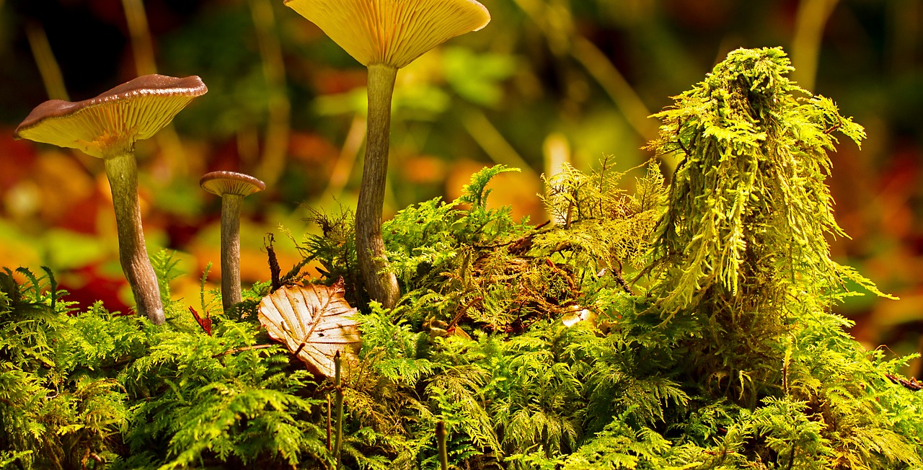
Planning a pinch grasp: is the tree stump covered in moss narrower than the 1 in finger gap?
No
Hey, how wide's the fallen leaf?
Somewhere near 0.9 in.
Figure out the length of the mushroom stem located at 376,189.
2.6 in.
